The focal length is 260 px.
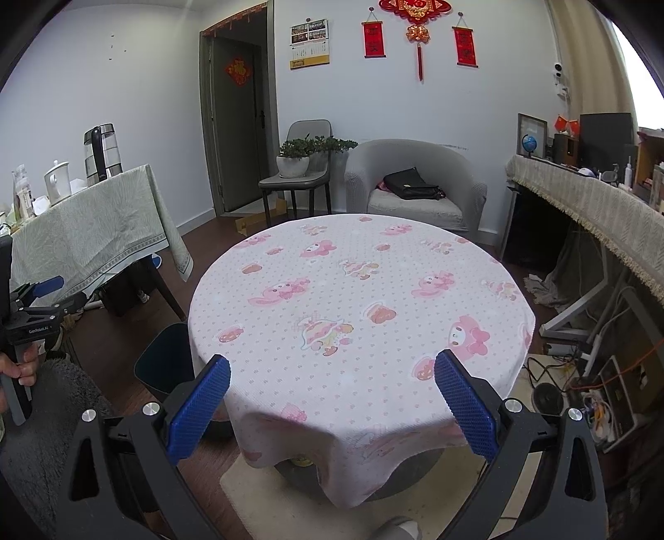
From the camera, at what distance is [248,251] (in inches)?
17.26

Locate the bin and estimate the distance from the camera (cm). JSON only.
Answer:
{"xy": [166, 366], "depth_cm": 60.8}

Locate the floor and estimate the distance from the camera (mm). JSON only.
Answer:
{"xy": [512, 443], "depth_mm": 46}

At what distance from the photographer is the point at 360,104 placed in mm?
1457

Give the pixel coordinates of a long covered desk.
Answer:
(589, 200)

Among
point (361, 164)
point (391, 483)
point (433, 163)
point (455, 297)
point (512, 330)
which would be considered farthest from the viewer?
point (433, 163)

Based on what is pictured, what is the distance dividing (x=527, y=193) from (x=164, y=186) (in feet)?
8.901

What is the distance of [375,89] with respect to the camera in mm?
1364

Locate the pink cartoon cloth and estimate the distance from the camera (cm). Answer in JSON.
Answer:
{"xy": [357, 299], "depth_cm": 30.8}

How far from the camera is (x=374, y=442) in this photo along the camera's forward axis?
6.80 inches

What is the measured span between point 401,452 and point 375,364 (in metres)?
0.097

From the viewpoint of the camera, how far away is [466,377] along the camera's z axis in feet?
0.267

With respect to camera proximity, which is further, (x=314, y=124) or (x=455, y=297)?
(x=314, y=124)

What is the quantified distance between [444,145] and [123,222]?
1.777 m

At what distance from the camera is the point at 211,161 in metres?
2.167

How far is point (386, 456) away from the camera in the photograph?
0.197m

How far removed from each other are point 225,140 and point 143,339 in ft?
7.001

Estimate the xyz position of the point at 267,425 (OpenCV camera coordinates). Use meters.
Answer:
(-0.058, 0.131, 0.199)

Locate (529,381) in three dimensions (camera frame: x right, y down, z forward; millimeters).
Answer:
(724, 370, 665)

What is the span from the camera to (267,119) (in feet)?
8.482

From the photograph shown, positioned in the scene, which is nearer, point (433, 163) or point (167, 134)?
point (433, 163)
